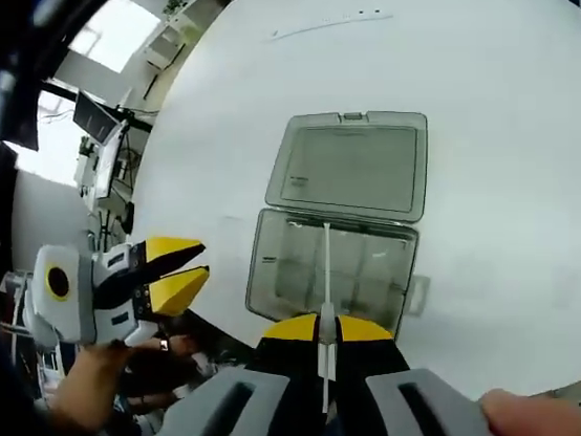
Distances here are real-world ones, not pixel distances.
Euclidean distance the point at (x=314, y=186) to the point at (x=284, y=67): 26.0 cm
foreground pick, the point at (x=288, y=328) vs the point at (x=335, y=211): the point at (x=288, y=328)
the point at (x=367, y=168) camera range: 21.5 cm
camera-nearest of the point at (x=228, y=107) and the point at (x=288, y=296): the point at (x=288, y=296)
